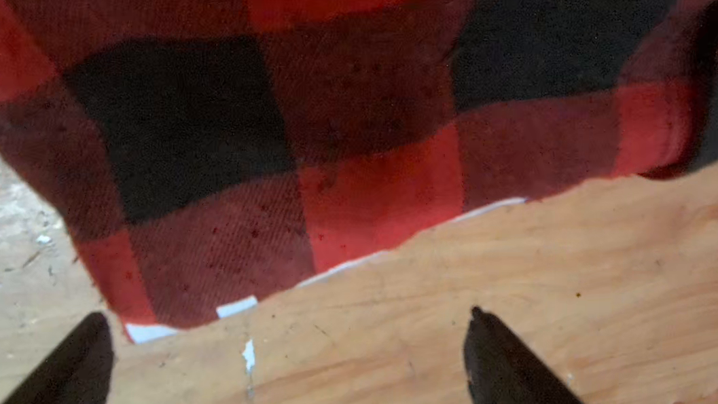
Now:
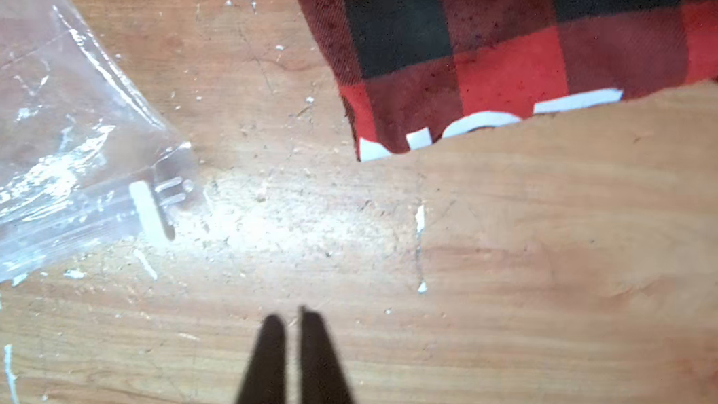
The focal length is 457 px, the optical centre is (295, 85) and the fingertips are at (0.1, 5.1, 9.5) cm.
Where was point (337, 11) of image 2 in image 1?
[62, 123]
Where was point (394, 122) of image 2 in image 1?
[193, 288]
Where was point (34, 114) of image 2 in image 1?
out of view
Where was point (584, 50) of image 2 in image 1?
[490, 153]
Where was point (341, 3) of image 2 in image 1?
[68, 106]
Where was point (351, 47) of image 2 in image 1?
[103, 178]
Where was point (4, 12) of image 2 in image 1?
out of view
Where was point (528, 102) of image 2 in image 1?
[408, 236]
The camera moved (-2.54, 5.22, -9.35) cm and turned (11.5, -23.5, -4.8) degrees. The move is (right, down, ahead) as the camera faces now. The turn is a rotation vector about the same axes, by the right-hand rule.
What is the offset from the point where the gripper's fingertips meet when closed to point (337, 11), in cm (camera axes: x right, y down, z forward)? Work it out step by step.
Same point in image 1: (62, 123)
Lens distortion: small
Without the rotation = (62, 123) rotated by (-11.5, 23.5, 4.8) degrees = (258, 199)
Parallax in y = 199 - 11 = 188 px
Pixels from centre = 199 - 85 = 114 px
Depth = (focal length * move down - pixels from centre * move ahead) / parallax = (457 * 5.22 - 114 * (-9.35)) / 188 = (2385.54 - (-1065.9)) / 188 = 3451.44 / 188 = 18.4 cm
Right of the camera ~ 1.7 cm
Down from the camera ~ -2.8 cm
Offset = (right, down, depth) - fingertips = (1.7, -2.8, 18.4) - (0.1, 5.1, 9.5) = (1.6, -7.9, 8.9) cm
Between the fingers? no
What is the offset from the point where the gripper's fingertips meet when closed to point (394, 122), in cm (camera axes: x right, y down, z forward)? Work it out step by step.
Same point in image 1: (193, 288)
Lens distortion: small
Without the rotation = (193, 288) rotated by (-11.5, 23.5, 4.8) degrees = (360, 404)
Parallax in y = 404 - 122 = 282 px
Pixels from centre = 404 - 85 = 319 px
Depth = (focal length * move down - pixels from centre * move ahead) / parallax = (457 * 5.22 - 319 * (-9.35)) / 282 = (2385.54 - (-2982.65)) / 282 = 5368.19 / 282 = 19.0 cm
Right of the camera = (x - centre x) * depth / focal length = (394 - 295) * 19.0 / 457 = 4.1 cm
Down from the camera = (y - centre y) * depth / focal length = (122 - 85) * 19.0 / 457 = 1.5 cm
Offset = (right, down, depth) - fingertips = (4.1, 1.5, 19.0) - (0.1, 5.1, 9.5) = (4.0, -3.6, 9.5) cm
Between the fingers? no
